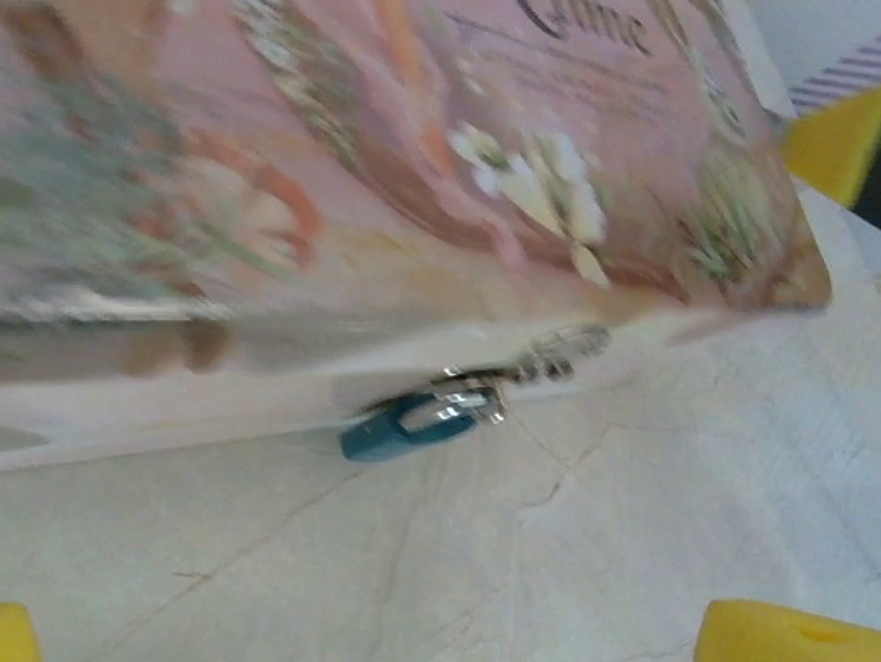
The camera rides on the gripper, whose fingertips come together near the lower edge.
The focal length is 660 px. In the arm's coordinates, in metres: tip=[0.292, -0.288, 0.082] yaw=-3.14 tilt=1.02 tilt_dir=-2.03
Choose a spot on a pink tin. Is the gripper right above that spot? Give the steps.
Pink tin: pixel (253, 186)
Going straight down, the gripper lands at: (193, 651)
Gap right in the image ≈ -0.033 m (as if seen from straight overhead; perspective puts the point's pixel right of the landing spot)
Gap up in the image ≈ 0.047 m
Image right, in the arm's axes = (cos(yaw), sin(yaw)) = (cos(-3.14), sin(-3.14)) = (-1.000, -0.002)
Image up, in the arm's axes = (-sin(yaw), cos(yaw)) = (0.002, -1.000)
Move = gap right * image right + gap up * image up = -0.033 * (-1.000, -0.002) + 0.047 * (0.002, -1.000) = (0.033, -0.047) m
Target = tip + move = (0.292, -0.288) + (0.033, -0.047) = (0.325, -0.335) m
Distance to move = sqrt(0.033^2 + (-0.047)^2) = 0.057 m
Lined up (within 0.02 m)? 0.057 >= 0.02, so no
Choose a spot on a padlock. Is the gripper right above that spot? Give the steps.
Padlock: pixel (414, 424)
Going straight down, the gripper lands at: (193, 651)
Gap right in the image ≈ 0.021 m
Gap up in the image ≈ 0.040 m
Image right, in the arm's axes = (cos(yaw), sin(yaw)) = (cos(-3.14), sin(-3.14)) = (-1.000, -0.002)
Image up, in the arm's axes = (-sin(yaw), cos(yaw)) = (0.002, -1.000)
Move = gap right * image right + gap up * image up = 0.021 * (-1.000, -0.002) + 0.040 * (0.002, -1.000) = (-0.021, -0.040) m
Target = tip + move = (0.292, -0.288) + (-0.021, -0.040) = (0.271, -0.328) m
Distance to move = sqrt((-0.021)^2 + (-0.040)^2) = 0.045 m
Lined up (within 0.02 m)? 0.045 >= 0.02, so no
